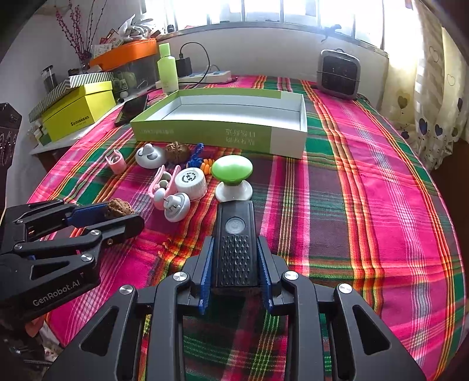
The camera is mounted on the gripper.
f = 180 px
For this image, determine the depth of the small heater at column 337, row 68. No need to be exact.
About 31 centimeters
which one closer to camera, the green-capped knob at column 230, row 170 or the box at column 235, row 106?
The green-capped knob
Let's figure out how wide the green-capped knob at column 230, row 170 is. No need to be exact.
About 3 centimeters
